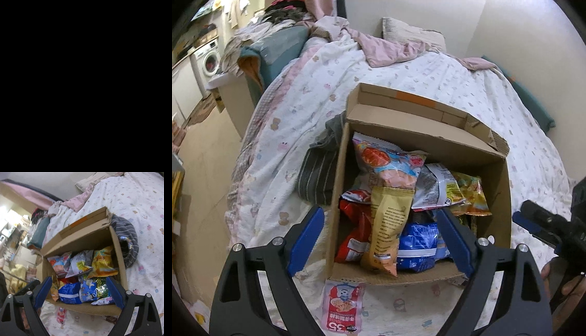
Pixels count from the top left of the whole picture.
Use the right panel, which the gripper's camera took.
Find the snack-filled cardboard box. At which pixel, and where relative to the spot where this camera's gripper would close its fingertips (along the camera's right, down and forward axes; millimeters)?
[506,181], offset (225, -7, 88)

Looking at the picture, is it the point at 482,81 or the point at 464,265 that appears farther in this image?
the point at 482,81

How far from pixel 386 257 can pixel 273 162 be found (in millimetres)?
263

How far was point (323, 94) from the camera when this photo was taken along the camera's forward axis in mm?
372

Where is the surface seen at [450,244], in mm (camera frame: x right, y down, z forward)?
(42, 47, 81)

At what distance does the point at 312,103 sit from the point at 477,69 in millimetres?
1150

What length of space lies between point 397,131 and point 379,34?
1423 mm

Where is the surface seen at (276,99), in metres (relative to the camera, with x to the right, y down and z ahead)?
(-0.234, -0.151, 0.283)

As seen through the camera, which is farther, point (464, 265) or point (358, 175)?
point (358, 175)

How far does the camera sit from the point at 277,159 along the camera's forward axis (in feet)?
0.874

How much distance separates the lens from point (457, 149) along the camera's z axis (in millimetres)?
221

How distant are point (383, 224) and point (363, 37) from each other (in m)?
0.828

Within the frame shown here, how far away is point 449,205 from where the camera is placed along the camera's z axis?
0.225 metres

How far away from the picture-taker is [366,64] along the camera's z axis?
0.581 m

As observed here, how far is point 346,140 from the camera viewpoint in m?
0.184

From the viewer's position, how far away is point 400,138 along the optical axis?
0.211 meters

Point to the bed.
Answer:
(405, 72)

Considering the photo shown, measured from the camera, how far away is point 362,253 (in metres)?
0.182

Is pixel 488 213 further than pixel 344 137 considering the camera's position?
Yes
